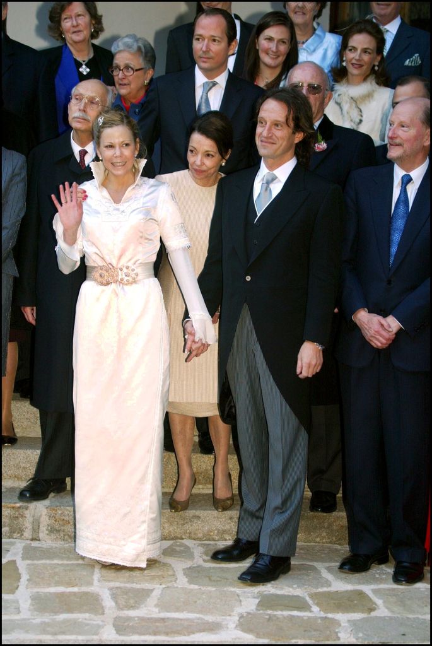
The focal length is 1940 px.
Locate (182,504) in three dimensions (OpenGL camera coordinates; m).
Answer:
(-0.17, -0.94, -10.03)

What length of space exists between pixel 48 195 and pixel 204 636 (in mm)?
3025

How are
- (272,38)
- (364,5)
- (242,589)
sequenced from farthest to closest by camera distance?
(364,5), (272,38), (242,589)

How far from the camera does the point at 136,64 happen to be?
11031 mm

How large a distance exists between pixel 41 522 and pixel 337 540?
1.55 m

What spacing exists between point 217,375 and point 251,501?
26.5 inches

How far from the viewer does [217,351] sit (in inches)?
389

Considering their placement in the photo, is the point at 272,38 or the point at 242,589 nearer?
the point at 242,589

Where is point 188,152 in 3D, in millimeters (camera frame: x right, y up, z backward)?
(-134, 846, -9609)

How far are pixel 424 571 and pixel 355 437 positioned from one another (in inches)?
28.6

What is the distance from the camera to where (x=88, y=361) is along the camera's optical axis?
9031 millimetres

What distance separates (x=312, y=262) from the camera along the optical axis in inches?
349

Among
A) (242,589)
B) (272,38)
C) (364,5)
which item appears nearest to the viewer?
(242,589)

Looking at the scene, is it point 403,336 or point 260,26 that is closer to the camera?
point 403,336

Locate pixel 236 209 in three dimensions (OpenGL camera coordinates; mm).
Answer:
(98, 534, -9102)

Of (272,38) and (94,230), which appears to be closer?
(94,230)

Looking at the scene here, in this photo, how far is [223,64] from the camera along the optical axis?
10.4m

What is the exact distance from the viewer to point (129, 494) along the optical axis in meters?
8.99

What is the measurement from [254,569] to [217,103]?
284cm

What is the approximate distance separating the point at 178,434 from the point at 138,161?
62.8 inches

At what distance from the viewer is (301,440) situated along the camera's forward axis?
29.4ft

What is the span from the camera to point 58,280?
993 centimetres

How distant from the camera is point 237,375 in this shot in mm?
9125
